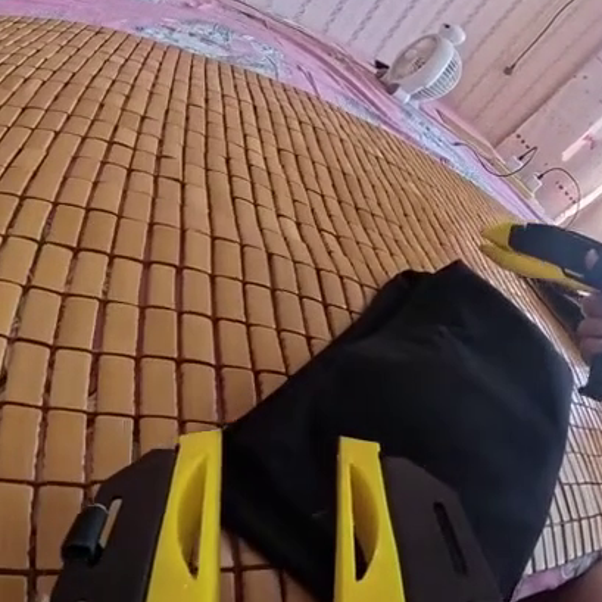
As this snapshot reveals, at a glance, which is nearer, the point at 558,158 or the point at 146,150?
the point at 146,150

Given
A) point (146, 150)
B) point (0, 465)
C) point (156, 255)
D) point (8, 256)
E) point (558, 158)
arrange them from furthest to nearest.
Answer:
1. point (558, 158)
2. point (146, 150)
3. point (156, 255)
4. point (8, 256)
5. point (0, 465)

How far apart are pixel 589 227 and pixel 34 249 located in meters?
2.003

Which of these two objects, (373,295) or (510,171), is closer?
(373,295)

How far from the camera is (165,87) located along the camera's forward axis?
485mm

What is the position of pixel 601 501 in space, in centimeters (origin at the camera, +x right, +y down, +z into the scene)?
(35.9, 20.3, 37.0)

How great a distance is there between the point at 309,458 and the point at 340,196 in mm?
356

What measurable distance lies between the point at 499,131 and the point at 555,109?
0.314 metres

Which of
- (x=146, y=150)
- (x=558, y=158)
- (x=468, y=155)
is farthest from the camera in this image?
(x=558, y=158)

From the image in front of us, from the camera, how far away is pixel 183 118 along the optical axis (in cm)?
44.1

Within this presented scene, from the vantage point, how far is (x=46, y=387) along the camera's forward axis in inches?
6.93

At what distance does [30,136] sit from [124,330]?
0.736 ft

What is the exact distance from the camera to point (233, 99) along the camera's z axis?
1.813ft

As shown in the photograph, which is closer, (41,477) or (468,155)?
(41,477)

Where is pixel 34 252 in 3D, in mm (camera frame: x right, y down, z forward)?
(-157, -39, 224)

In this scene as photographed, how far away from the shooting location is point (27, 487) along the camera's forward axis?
13.8cm

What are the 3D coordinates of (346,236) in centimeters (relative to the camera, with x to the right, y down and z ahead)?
(4.5, -6.6, 42.3)

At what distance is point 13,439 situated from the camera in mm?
149

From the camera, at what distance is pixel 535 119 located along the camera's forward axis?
184.7 cm

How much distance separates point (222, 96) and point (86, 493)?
54.0 cm

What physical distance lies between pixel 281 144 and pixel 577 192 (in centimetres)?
162.9

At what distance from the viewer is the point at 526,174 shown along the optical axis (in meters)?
1.264

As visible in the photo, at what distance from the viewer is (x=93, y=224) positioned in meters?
0.262
